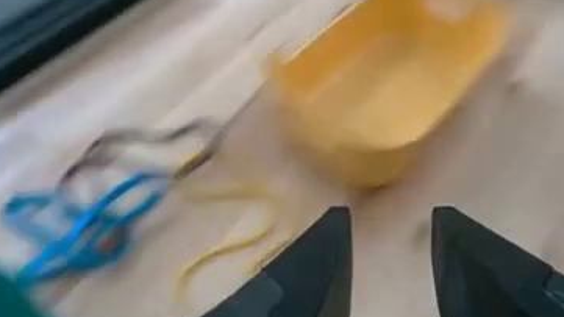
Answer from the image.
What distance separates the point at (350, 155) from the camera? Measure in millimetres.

271 mm

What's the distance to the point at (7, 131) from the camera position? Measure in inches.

13.3 in

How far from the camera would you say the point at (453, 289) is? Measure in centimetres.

8.7 cm

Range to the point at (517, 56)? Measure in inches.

14.8 in

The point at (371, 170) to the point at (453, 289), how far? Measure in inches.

7.7 in

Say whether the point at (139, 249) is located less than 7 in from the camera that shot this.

nope

